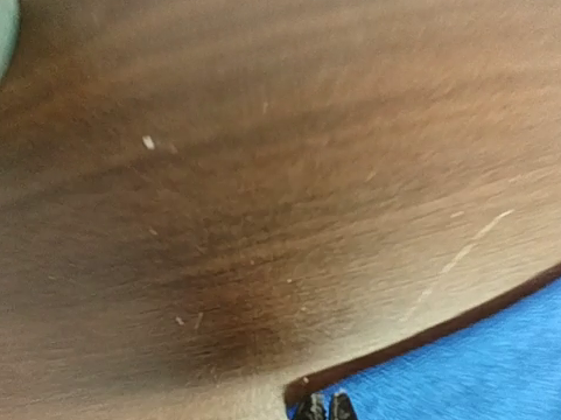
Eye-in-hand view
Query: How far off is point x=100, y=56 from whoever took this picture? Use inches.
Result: Point x=100, y=56 sits about 4.5 in away.
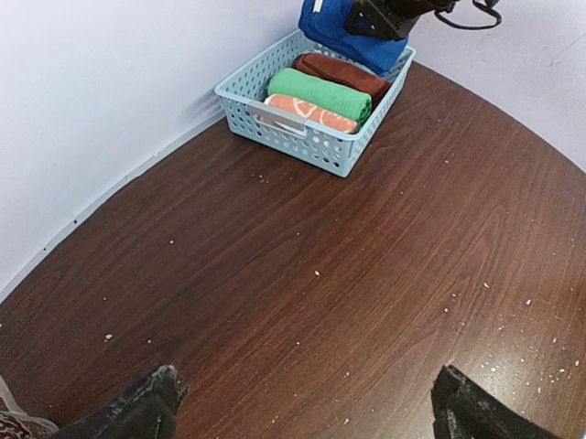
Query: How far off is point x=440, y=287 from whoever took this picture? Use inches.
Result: Point x=440, y=287 sits about 12.6 in away.
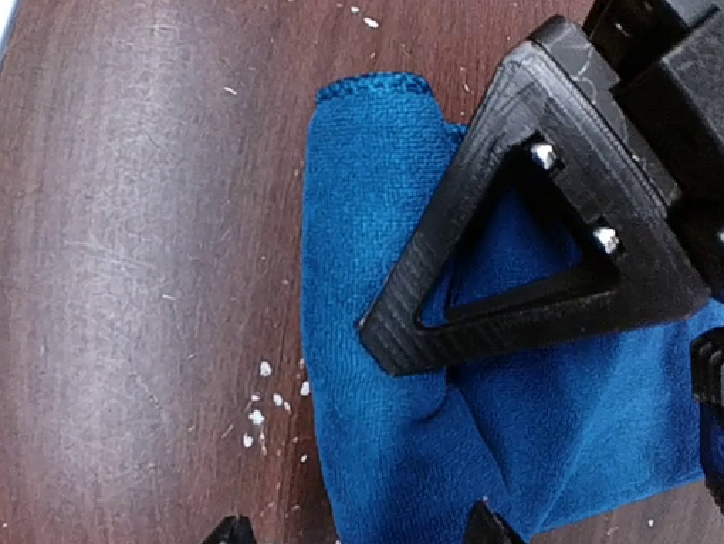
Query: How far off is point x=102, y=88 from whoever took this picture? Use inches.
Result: Point x=102, y=88 sits about 5.0 in away.
